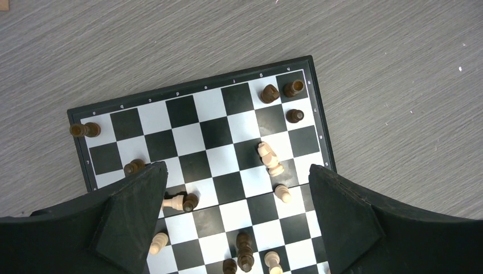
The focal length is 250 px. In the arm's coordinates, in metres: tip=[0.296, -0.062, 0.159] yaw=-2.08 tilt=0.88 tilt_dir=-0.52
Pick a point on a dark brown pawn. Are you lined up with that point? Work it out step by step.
Dark brown pawn: at (89, 129)
Spot straight below the gripper: (236, 155)
Gap right in the image ≈ -0.153 m
Gap up in the image ≈ 0.028 m
Image right, in the arm's axes = (cos(yaw), sin(yaw)) = (cos(-2.08), sin(-2.08)) = (-0.487, -0.873)
Image up, in the arm's axes = (-sin(yaw), cos(yaw)) = (0.873, -0.487)
Move = gap right × image right + gap up × image up = -0.153 × (-0.487, -0.873) + 0.028 × (0.873, -0.487) = (0.099, 0.120) m
Goal = tip + move = (0.296, -0.062) + (0.099, 0.120) = (0.395, 0.058) m
Length of the move = √(0.099² + 0.120²) = 0.156 m
Lined up (within 0.02 m)? 0.156 ≥ 0.02, so no
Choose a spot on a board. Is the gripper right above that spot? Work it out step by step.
Board: at (195, 125)
Spot straight below the gripper: (236, 155)
Gap right in the image ≈ -0.045 m
Gap up in the image ≈ 0.033 m
Image right, in the arm's axes = (cos(yaw), sin(yaw)) = (cos(-2.08), sin(-2.08)) = (-0.487, -0.873)
Image up, in the arm's axes = (-sin(yaw), cos(yaw)) = (0.873, -0.487)
Move = gap right × image right + gap up × image up = -0.045 × (-0.487, -0.873) + 0.033 × (0.873, -0.487) = (0.051, 0.023) m
Goal = tip + move = (0.296, -0.062) + (0.051, 0.023) = (0.347, -0.039) m
Length of the move = √(0.051² + 0.023²) = 0.056 m
Lined up (within 0.02 m)? 0.056 ≥ 0.02, so no
